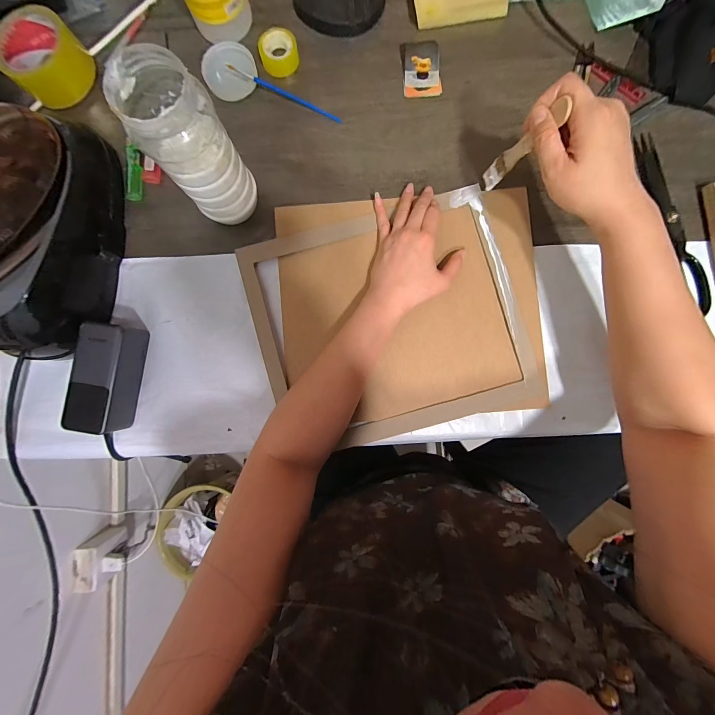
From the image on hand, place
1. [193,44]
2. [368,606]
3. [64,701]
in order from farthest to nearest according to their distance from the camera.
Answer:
[64,701] > [193,44] > [368,606]

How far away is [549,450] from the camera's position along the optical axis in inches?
19.89

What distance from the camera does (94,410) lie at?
0.38 metres

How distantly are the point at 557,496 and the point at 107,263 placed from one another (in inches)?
28.66

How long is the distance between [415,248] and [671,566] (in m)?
0.34

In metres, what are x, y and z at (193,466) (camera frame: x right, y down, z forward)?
(-0.551, 0.365, 1.021)

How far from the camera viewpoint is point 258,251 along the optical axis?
0.40m

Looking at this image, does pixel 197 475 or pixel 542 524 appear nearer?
pixel 542 524

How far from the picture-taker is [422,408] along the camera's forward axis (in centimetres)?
39.7

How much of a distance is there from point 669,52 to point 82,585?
1317 mm

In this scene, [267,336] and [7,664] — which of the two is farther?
[7,664]

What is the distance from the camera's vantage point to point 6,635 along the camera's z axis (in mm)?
486

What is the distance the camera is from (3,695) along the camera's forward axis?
0.49 m

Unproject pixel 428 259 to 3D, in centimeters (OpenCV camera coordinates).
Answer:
(8.3, -11.5, 35.6)

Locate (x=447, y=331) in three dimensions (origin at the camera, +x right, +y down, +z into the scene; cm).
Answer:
(11.9, -3.5, 40.1)

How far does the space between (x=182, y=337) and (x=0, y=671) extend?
0.63 meters

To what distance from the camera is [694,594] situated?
7.88 inches

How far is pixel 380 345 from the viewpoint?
13.99 inches

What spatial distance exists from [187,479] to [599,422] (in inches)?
43.35

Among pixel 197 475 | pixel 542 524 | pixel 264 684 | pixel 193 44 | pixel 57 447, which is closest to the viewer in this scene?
pixel 264 684

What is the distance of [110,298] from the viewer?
1.299 ft

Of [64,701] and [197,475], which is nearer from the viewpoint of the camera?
[64,701]

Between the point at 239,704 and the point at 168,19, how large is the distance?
0.73 metres
